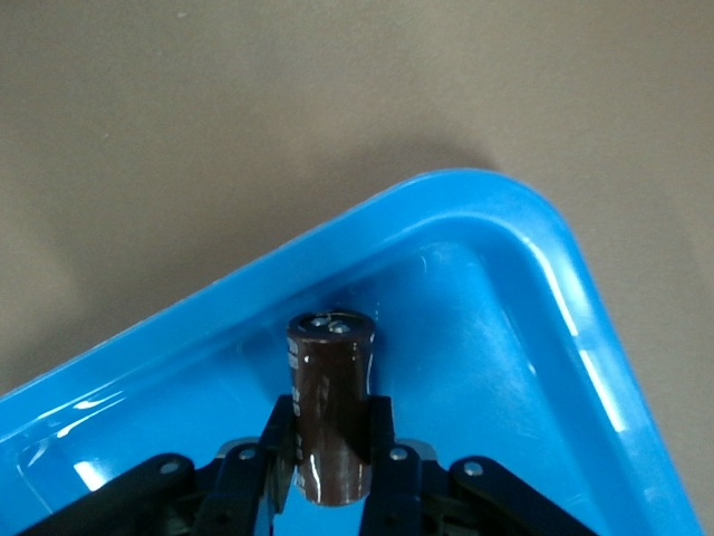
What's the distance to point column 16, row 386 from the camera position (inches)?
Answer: 7.1
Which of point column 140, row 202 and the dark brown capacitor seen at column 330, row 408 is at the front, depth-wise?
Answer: dark brown capacitor seen at column 330, row 408
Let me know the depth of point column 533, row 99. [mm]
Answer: 139
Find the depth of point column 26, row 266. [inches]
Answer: 6.6
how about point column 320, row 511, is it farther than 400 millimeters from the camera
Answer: no
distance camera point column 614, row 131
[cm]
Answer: 14.0
